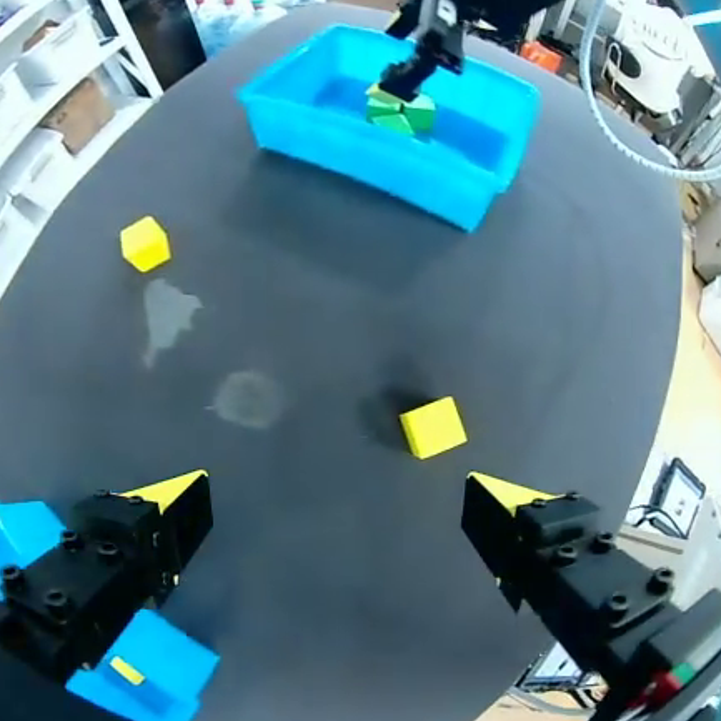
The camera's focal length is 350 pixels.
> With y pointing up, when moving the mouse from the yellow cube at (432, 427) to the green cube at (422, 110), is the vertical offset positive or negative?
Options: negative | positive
positive
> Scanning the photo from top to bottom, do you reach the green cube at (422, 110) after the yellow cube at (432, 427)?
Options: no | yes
no
